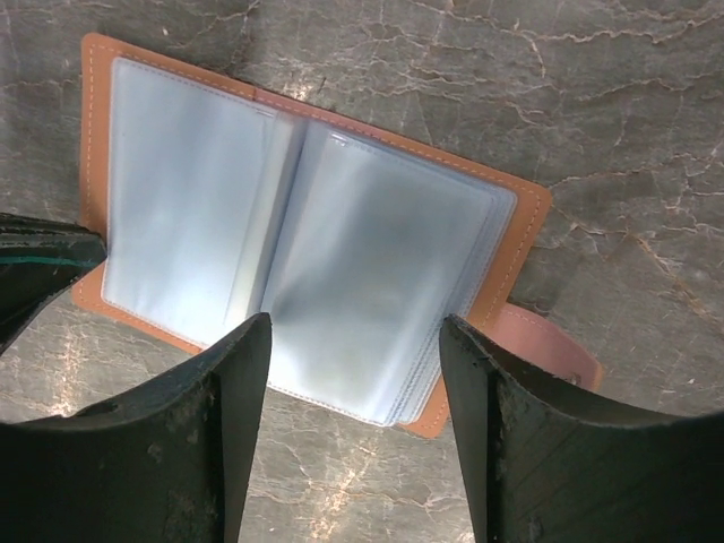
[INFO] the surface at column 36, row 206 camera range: 0.174 m.
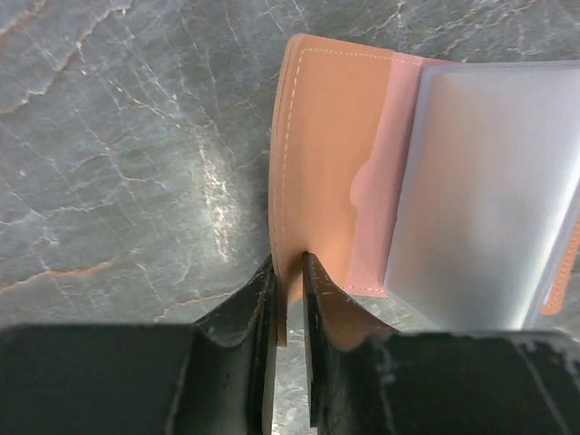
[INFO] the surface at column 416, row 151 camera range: 0.145 m.
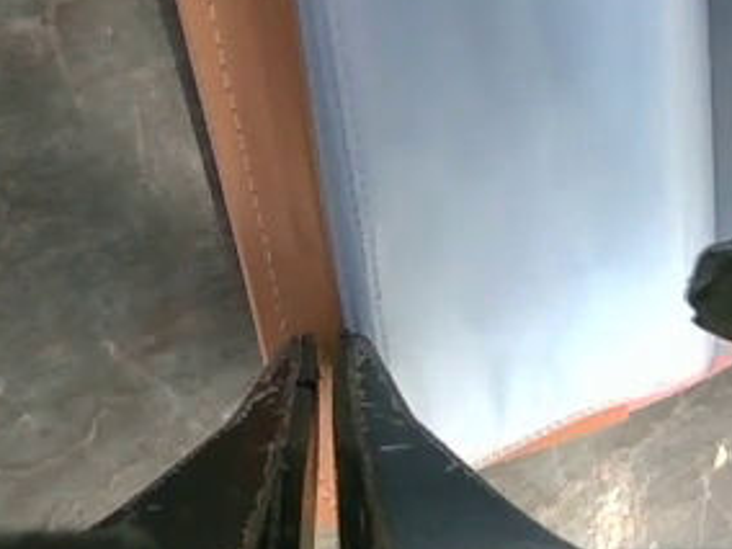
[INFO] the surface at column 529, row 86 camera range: 0.146 m.
